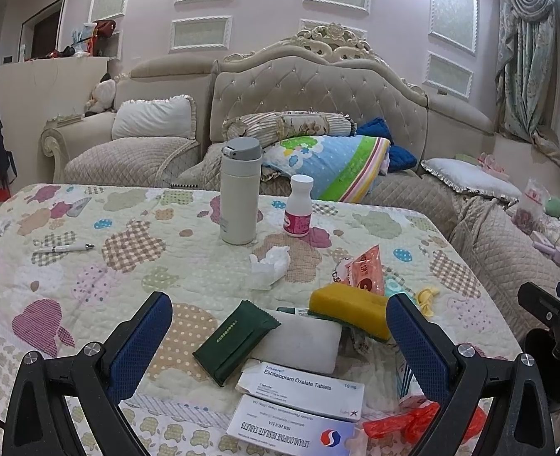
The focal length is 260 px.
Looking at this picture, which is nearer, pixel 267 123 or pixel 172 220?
pixel 172 220

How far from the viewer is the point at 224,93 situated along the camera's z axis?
4.824 feet

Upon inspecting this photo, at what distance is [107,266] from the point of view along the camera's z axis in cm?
33.9

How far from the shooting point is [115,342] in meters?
0.07

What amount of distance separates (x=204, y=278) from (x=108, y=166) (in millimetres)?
1111

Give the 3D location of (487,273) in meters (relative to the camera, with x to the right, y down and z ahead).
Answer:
(0.917, 0.202, 0.843)

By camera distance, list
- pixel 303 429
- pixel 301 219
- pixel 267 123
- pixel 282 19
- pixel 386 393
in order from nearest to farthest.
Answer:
pixel 303 429
pixel 386 393
pixel 301 219
pixel 267 123
pixel 282 19

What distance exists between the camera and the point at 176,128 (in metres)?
1.51

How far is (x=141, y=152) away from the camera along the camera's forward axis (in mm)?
1141

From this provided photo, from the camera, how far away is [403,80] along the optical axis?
1465mm

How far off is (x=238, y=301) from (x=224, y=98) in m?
1.51

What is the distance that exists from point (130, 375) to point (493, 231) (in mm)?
1333

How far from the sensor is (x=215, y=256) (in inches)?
15.80

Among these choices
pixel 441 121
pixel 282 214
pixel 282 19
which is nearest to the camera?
pixel 282 214

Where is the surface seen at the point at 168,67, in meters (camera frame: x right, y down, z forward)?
(-0.798, -1.149, 1.454)

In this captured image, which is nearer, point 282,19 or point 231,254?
point 231,254

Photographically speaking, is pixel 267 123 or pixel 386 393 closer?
pixel 386 393

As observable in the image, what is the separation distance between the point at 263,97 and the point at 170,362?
4.975ft

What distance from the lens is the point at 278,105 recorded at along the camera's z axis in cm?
142.6

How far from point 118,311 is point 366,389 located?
31.7 cm

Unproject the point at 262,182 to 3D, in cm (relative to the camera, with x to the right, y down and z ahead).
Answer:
(-7.1, -19.0, 105.2)

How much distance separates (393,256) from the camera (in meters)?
0.45

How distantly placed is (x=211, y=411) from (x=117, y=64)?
241.8 cm
